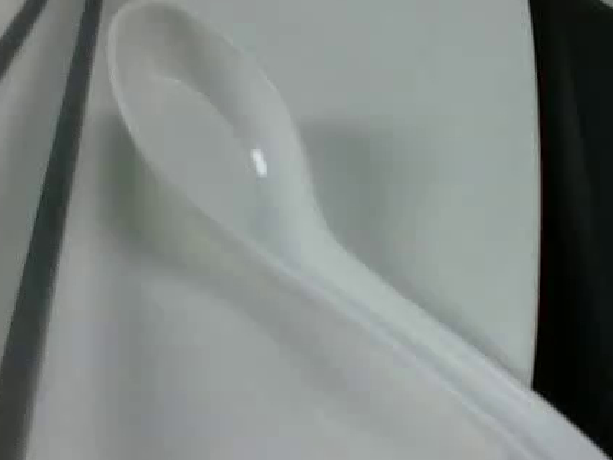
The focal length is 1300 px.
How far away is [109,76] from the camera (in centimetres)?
30.8

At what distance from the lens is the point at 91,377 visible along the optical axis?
0.830 ft

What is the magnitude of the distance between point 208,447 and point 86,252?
59 millimetres

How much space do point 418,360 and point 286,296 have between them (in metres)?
0.033

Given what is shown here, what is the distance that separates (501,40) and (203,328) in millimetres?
116

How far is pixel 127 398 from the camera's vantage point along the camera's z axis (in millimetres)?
249

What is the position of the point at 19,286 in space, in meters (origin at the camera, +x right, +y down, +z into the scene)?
(-0.058, 0.011, 0.271)

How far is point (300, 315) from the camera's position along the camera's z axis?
26.5 centimetres

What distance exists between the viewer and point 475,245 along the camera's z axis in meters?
0.274

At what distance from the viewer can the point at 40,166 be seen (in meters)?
0.299

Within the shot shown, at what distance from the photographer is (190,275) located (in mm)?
273

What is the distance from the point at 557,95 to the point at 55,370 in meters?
0.137

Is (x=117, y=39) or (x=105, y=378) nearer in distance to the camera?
(x=105, y=378)

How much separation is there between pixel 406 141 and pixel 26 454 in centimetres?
11.4

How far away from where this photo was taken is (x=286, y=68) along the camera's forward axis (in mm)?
329

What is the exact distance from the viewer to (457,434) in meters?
0.238

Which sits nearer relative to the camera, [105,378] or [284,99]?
[105,378]

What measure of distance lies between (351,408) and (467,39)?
0.122 metres

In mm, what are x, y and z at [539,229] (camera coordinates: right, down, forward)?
(50, 0, 279)

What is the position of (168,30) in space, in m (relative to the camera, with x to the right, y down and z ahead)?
(-0.034, -0.050, 0.327)
